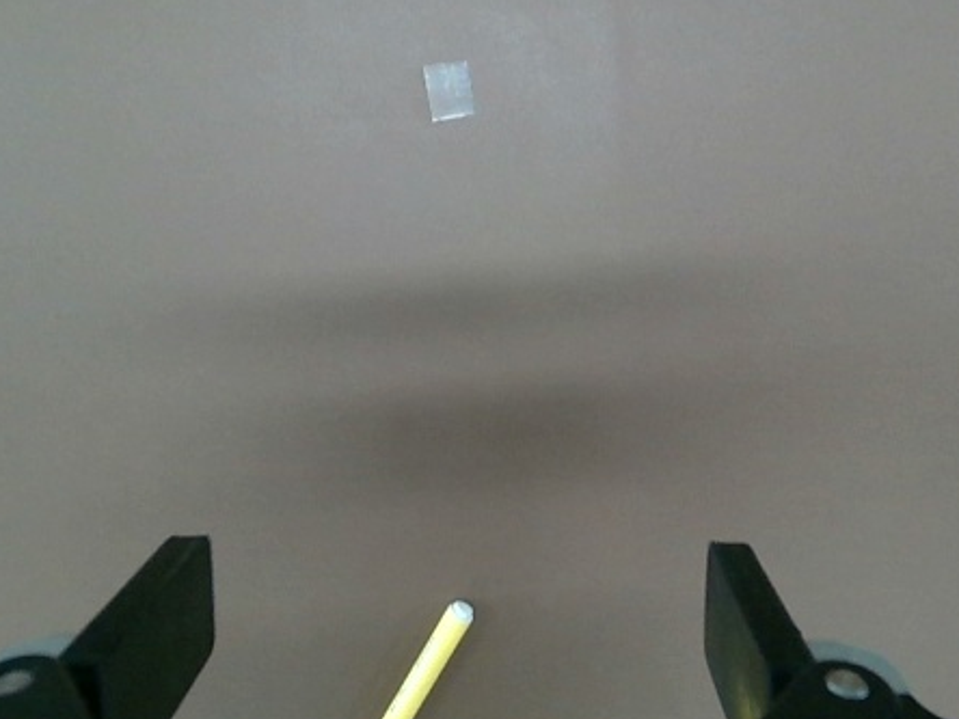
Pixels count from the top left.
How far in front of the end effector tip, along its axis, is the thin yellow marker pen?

30.2cm.

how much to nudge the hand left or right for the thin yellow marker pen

2.8cm to the left.

